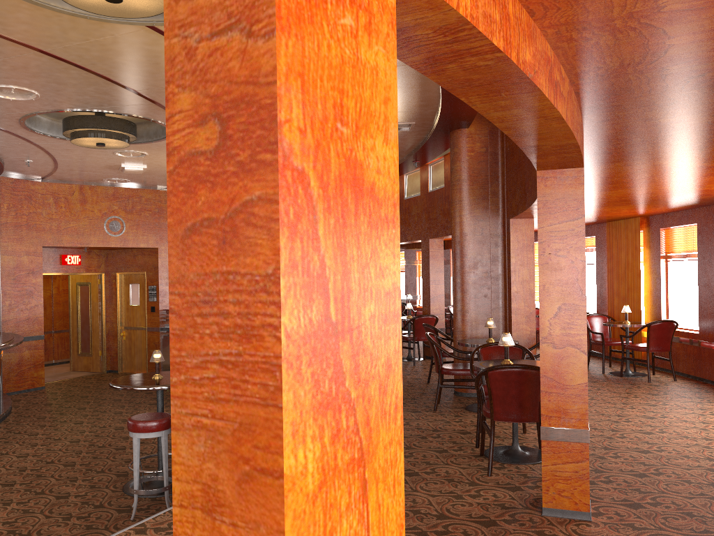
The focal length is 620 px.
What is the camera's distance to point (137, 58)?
493cm

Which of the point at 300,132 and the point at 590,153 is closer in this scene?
the point at 300,132

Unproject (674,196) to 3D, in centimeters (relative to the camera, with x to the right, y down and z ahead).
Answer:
(346, -87, 673)

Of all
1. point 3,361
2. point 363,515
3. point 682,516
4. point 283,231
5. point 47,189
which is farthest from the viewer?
point 47,189

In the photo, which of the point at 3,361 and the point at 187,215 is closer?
the point at 187,215

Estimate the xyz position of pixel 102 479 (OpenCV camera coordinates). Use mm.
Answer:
(-2355, 1881, 5729)

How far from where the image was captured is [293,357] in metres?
0.94

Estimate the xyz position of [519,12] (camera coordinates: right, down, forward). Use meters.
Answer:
(0.48, -0.79, 1.84)

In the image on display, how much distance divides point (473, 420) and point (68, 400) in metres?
6.62

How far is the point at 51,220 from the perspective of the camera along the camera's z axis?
10.7m

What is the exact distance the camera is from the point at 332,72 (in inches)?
40.2

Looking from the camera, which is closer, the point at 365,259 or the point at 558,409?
the point at 365,259

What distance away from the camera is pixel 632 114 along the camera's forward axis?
318cm

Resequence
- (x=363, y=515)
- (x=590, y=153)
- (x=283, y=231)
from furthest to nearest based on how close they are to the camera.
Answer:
(x=590, y=153) > (x=363, y=515) > (x=283, y=231)

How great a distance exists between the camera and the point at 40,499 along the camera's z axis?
524 cm

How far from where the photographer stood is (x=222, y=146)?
3.23 ft

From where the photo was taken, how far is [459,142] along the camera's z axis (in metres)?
7.29

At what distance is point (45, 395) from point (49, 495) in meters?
5.26

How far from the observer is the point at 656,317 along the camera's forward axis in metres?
9.01

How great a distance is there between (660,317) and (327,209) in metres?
9.09

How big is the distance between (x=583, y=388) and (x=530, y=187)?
252cm

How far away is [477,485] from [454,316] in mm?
3337

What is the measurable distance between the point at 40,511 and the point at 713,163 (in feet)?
19.5
